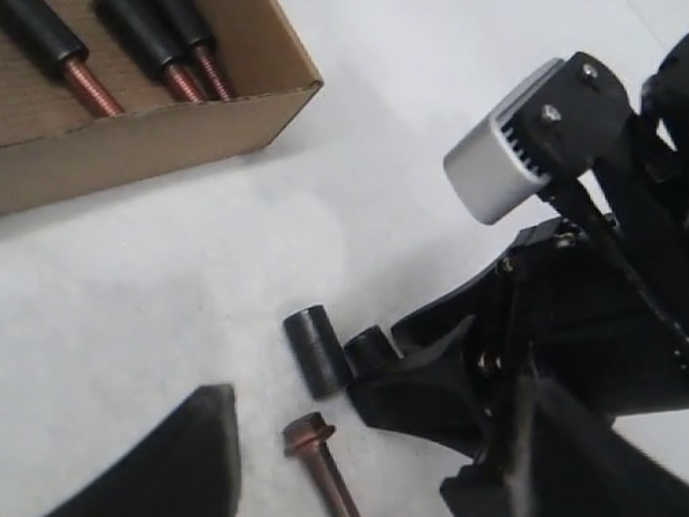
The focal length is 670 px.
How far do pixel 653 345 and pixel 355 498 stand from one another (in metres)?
0.128

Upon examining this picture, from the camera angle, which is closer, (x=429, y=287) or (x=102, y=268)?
(x=102, y=268)

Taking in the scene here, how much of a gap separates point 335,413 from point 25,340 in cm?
11.9

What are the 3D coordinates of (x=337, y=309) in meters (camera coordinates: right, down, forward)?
(-0.003, 0.023, 0.300)

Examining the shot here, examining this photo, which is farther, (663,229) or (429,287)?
(429,287)

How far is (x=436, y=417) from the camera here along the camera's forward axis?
24.6 cm

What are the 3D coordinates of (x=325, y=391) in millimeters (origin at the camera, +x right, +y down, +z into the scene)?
(-7, 53, 268)

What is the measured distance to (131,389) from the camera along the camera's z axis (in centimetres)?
23.5

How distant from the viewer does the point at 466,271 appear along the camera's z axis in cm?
36.1

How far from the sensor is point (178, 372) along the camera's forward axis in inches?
9.71

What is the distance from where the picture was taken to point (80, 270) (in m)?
0.243

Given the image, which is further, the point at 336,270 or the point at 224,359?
the point at 336,270

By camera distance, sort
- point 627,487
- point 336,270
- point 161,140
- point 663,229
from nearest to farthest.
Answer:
point 627,487 → point 663,229 → point 161,140 → point 336,270

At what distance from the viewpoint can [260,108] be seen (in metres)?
0.265

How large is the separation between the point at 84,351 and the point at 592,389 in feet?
0.561

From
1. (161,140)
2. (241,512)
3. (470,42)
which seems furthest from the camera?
(470,42)

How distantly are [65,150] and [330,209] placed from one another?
0.137 metres

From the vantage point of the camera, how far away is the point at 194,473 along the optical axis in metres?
0.087

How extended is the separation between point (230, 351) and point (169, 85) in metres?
0.120

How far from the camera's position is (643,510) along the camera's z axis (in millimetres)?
75

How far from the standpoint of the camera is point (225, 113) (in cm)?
25.1

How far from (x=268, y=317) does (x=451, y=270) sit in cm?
11.8

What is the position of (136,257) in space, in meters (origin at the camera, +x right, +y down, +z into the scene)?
(-0.079, 0.000, 0.257)
